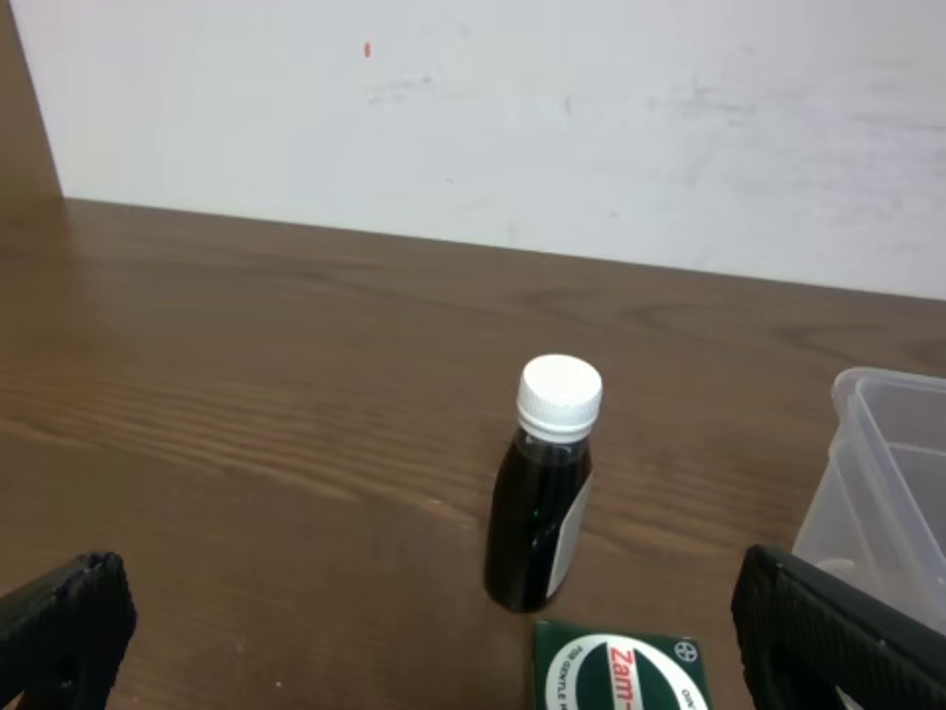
Tell me whether the dark bottle is left or right of the end effector. Answer in a sentence.
To grasp the dark bottle, the jaws have to slide right.
Which of the container at (923, 464) and the green Zam-Buk box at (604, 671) is closer to the fingertips of the robot arm? Answer in a sentence.
Of the green Zam-Buk box and the container at (923, 464), the fingertips are closer to the green Zam-Buk box.
Along the gripper's pointing direction, how far is the fingertip plane from the dark bottle (inches)? Answer in a sentence.
The remaining forward travel before the fingers are even with the dark bottle is 5.0 inches.
